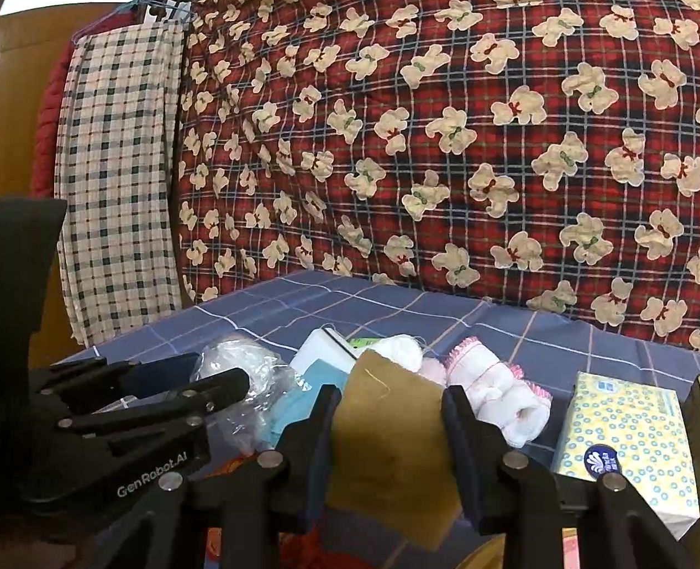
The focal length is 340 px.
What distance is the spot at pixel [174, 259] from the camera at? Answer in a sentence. The camera is 90 centimetres from the spot at pixel [174, 259].
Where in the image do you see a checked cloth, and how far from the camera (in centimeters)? [115, 192], 77 centimetres
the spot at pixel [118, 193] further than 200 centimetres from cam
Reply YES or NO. NO
